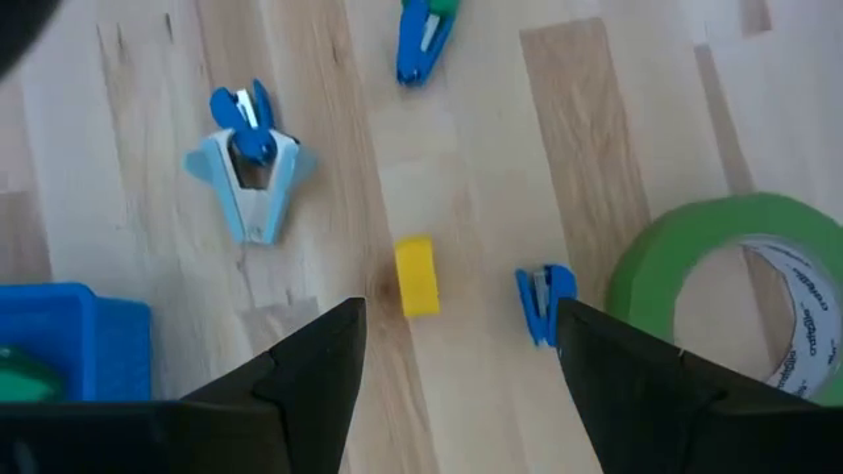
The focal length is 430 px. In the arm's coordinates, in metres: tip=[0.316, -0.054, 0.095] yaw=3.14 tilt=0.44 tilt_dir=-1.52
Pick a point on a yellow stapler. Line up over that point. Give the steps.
Yellow stapler: pixel (418, 277)
Spot straight below the gripper: (450, 297)
Offset right in the image ≈ -0.015 m
Offset up in the image ≈ 0.010 m
Image right, in the arm's axes = (cos(yaw), sin(yaw)) = (cos(3.14), sin(3.14)) = (-1.000, 0.002)
Image up, in the arm's axes = (-sin(yaw), cos(yaw)) = (-0.002, -1.000)
Move = offset right × image right + offset up × image up = -0.015 × (-1.000, 0.002) + 0.010 × (-0.002, -1.000) = (0.015, -0.010) m
Target = tip + move = (0.316, -0.054) + (0.015, -0.010) = (0.331, -0.064) m
Distance to move = √(0.015² + (-0.010)²) = 0.018 m
Lined up before moving (within 0.02 m)? 0.018 < 0.02, so yes
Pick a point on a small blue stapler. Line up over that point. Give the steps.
Small blue stapler: pixel (544, 302)
Spot straight below the gripper: (450, 297)
Offset right in the image ≈ 0.044 m
Offset up in the image ≈ -0.002 m
Image right, in the arm's axes = (cos(yaw), sin(yaw)) = (cos(3.14), sin(3.14)) = (-1.000, 0.002)
Image up, in the arm's axes = (-sin(yaw), cos(yaw)) = (-0.002, -1.000)
Move = offset right × image right + offset up × image up = 0.044 × (-1.000, 0.002) + (-0.002) × (-0.002, -1.000) = (-0.044, 0.002) m
Target = tip + move = (0.316, -0.054) + (-0.044, 0.002) = (0.272, -0.052) m
Distance to move = √((-0.044)² + 0.002²) = 0.044 m
Lined up before moving (within 0.02 m)? 0.044 ≥ 0.02, so no
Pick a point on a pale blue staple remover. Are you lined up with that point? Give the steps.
Pale blue staple remover: pixel (250, 158)
Spot straight below the gripper: (450, 297)
Offset right in the image ≈ -0.096 m
Offset up in the image ≈ 0.068 m
Image right, in the arm's axes = (cos(yaw), sin(yaw)) = (cos(3.14), sin(3.14)) = (-1.000, 0.002)
Image up, in the arm's axes = (-sin(yaw), cos(yaw)) = (-0.002, -1.000)
Move = offset right × image right + offset up × image up = -0.096 × (-1.000, 0.002) + 0.068 × (-0.002, -1.000) = (0.096, -0.068) m
Target = tip + move = (0.316, -0.054) + (0.096, -0.068) = (0.412, -0.122) m
Distance to move = √(0.096² + (-0.068)²) = 0.118 m
Lined up (within 0.02 m)? 0.118 ≥ 0.02, so no
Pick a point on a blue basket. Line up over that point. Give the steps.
Blue basket: pixel (59, 342)
Spot straight below the gripper: (450, 297)
Offset right in the image ≈ -0.195 m
Offset up in the image ≈ -0.021 m
Image right, in the arm's axes = (cos(yaw), sin(yaw)) = (cos(3.14), sin(3.14)) = (-1.000, 0.002)
Image up, in the arm's axes = (-sin(yaw), cos(yaw)) = (-0.002, -1.000)
Move = offset right × image right + offset up × image up = -0.195 × (-1.000, 0.002) + (-0.021) × (-0.002, -1.000) = (0.195, 0.021) m
Target = tip + move = (0.316, -0.054) + (0.195, 0.021) = (0.511, -0.033) m
Distance to move = √(0.195² + 0.021²) = 0.196 m
Lined up before moving (within 0.02 m)? 0.196 ≥ 0.02, so no
